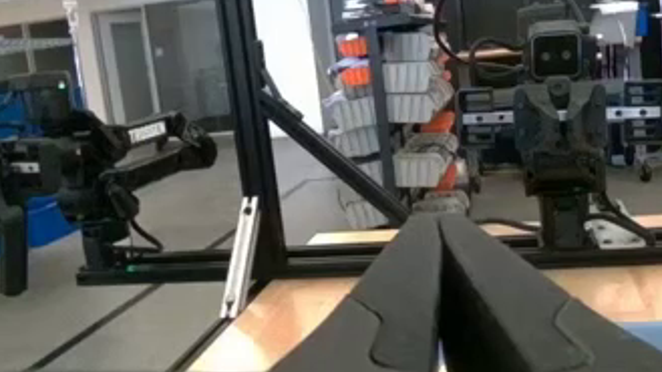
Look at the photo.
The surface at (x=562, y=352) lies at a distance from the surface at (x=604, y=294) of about 63.7 centimetres.
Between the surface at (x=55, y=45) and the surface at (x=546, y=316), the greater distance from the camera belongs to the surface at (x=55, y=45).
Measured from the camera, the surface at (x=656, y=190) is 342.5 centimetres away.
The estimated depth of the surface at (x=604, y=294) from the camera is 64.1 centimetres.
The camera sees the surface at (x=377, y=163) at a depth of 268.8 centimetres.
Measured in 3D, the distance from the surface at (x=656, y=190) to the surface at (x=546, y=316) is 378.0 centimetres.
